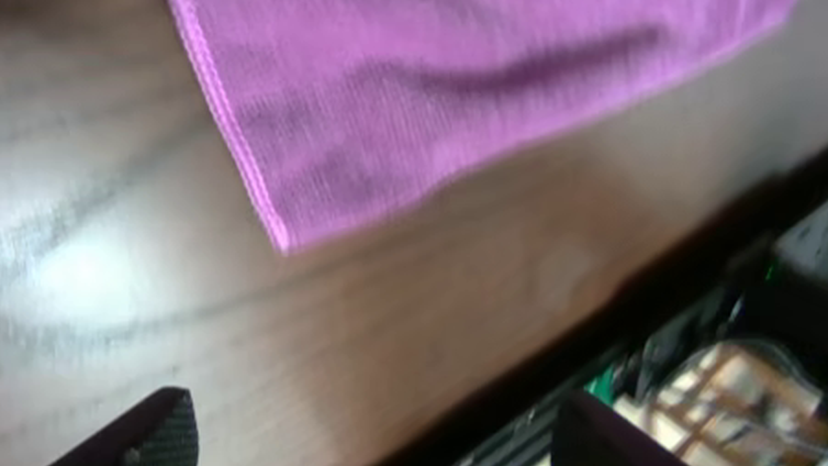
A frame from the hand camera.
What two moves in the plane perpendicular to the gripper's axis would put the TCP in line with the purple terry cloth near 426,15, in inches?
right by 0.7 in; up by 1.7 in
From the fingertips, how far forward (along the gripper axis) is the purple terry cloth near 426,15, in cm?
12.1 cm
